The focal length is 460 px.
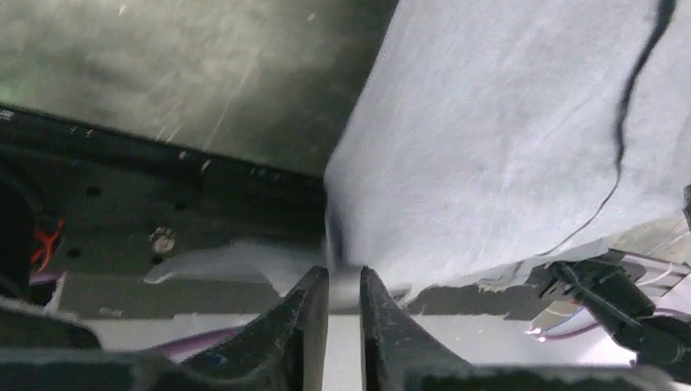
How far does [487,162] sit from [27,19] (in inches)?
9.90

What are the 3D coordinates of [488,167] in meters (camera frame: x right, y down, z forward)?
(0.097, -0.019, 0.306)

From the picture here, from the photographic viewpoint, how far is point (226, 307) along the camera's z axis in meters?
0.31

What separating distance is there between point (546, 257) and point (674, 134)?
15.6 cm

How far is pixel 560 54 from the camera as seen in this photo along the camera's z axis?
26.6cm

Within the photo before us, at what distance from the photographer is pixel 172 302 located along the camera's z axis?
0.29 m

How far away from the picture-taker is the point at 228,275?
288mm

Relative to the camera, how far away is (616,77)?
0.980 feet

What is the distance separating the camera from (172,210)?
238 mm

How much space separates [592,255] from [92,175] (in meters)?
0.48

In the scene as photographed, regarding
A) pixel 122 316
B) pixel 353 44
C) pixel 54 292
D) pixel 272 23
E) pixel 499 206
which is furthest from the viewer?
pixel 499 206

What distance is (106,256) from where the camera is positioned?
0.24 meters

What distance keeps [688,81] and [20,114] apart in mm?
417

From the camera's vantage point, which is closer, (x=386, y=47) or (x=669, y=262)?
(x=386, y=47)

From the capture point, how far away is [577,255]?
470mm

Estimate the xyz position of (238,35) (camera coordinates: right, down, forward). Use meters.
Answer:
(-0.046, -0.069, 0.201)

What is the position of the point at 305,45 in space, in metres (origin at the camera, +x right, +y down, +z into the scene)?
(-0.018, -0.069, 0.216)

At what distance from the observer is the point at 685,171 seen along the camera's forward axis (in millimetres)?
402

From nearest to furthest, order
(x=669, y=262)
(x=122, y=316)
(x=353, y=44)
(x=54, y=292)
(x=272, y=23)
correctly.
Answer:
(x=272, y=23), (x=353, y=44), (x=54, y=292), (x=122, y=316), (x=669, y=262)

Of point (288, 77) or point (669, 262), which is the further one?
point (669, 262)

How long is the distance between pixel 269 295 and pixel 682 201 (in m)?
0.39

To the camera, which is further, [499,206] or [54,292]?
[499,206]

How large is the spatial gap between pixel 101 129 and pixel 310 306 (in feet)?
0.50
